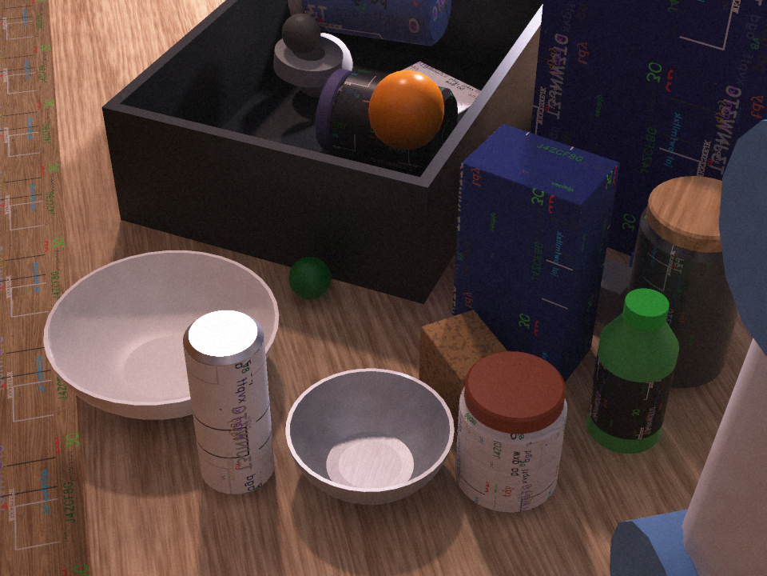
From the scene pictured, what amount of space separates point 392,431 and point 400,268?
164 mm

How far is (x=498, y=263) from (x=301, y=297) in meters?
0.196

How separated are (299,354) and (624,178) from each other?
31.6 cm

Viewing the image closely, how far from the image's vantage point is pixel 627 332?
828mm

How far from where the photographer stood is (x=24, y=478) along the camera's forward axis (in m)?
1.991

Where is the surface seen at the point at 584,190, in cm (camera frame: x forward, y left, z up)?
(82.5, -13.9, 6.7)

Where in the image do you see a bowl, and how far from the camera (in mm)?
[145, 328], 977 mm

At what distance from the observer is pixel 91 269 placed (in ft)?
3.428

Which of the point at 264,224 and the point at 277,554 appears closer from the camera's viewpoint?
the point at 277,554

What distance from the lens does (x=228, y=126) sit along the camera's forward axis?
121.9 centimetres

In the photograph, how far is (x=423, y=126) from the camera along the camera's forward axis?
103.2 cm

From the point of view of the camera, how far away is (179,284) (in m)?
0.989

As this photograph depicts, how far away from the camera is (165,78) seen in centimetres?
108.8

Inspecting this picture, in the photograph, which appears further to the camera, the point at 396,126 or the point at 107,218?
the point at 107,218

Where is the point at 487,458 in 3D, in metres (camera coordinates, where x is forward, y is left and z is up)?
(0.803, -0.070, -0.114)

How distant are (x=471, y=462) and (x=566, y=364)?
0.146 metres

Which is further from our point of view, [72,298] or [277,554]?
[72,298]

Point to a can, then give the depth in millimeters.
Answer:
(230, 401), 785 millimeters

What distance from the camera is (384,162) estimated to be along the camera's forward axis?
1.125m
